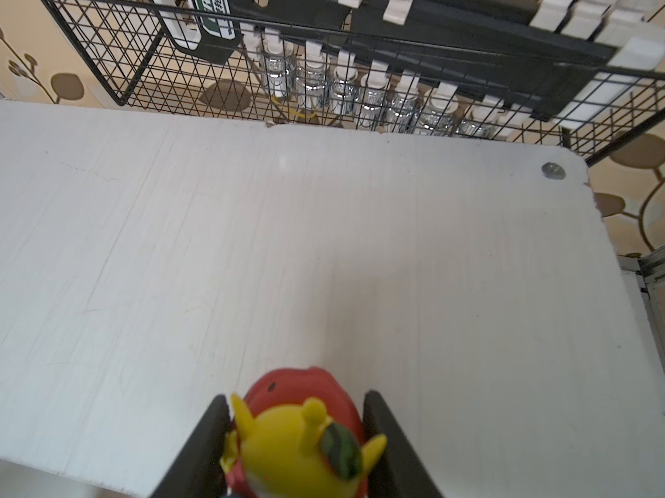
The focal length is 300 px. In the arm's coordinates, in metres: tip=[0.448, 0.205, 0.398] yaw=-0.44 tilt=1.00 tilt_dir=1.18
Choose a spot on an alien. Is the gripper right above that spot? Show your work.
Alien: at (294, 447)
Spot straight below the gripper: (290, 414)
Offset right in the image ≈ 0.003 m
Offset up in the image ≈ -0.008 m
Image right, in the arm's axes = (cos(yaw), sin(yaw)) = (cos(-0.44), sin(-0.44)) = (0.905, -0.426)
Image up, in the arm's axes = (-sin(yaw), cos(yaw)) = (0.426, 0.905)
Move = offset right × image right + offset up × image up = 0.003 × (0.905, -0.426) + (-0.008) × (0.426, 0.905) = (-0.001, -0.009) m
New position = tip + move = (0.448, 0.205) + (-0.001, -0.009) = (0.447, 0.196) m
Distance to move = √((-0.001)² + (-0.009)²) = 0.009 m
Lined up (within 0.02 m)? 0.009 < 0.02, so yes
